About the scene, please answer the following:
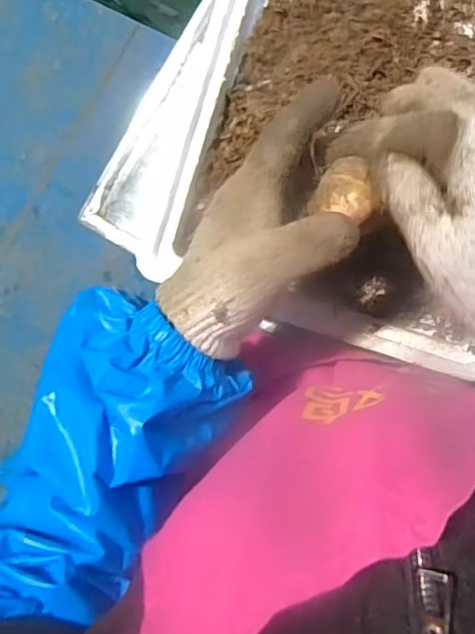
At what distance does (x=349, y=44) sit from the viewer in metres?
0.450

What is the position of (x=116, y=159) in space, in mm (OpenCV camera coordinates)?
(-104, -146, 531)

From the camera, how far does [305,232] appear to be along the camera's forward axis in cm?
30.8

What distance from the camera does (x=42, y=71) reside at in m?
1.317

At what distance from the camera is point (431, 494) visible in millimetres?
225

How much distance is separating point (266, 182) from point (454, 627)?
0.227 metres

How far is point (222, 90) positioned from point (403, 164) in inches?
8.76

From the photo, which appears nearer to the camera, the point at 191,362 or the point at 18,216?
the point at 191,362

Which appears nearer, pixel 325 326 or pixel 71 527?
pixel 71 527

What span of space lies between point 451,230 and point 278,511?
16.1 centimetres

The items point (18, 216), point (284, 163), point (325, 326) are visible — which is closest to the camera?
point (284, 163)

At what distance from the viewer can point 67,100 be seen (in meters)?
1.332

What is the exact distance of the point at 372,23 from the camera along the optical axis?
0.443m

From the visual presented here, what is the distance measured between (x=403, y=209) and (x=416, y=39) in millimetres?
230

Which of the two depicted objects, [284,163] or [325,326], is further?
[325,326]

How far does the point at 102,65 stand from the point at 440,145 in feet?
3.907

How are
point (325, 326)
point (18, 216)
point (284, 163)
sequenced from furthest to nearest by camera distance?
1. point (18, 216)
2. point (325, 326)
3. point (284, 163)

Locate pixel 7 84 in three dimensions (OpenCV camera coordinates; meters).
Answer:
(-0.500, -0.530, 1.340)

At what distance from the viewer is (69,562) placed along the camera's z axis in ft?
1.058

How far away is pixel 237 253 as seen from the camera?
0.315 meters

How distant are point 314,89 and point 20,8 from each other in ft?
4.036

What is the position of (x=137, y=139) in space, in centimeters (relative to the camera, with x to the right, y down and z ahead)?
(-8.5, -16.2, 52.4)

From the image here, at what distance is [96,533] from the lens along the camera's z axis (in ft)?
1.079
